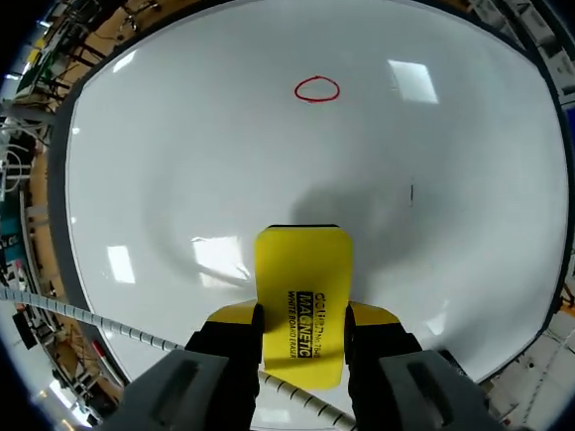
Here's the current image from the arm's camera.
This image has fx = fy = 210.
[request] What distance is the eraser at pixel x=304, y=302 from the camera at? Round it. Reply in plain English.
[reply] 0.10 metres or so.
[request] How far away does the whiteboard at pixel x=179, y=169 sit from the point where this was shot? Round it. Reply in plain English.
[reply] Somewhere near 0.16 metres.
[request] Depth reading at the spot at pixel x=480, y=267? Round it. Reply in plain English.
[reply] The camera is 0.14 metres from the spot at pixel x=480, y=267.
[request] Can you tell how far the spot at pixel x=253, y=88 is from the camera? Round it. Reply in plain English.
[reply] About 0.15 metres.
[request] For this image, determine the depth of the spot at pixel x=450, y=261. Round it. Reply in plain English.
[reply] About 0.15 metres from the camera.
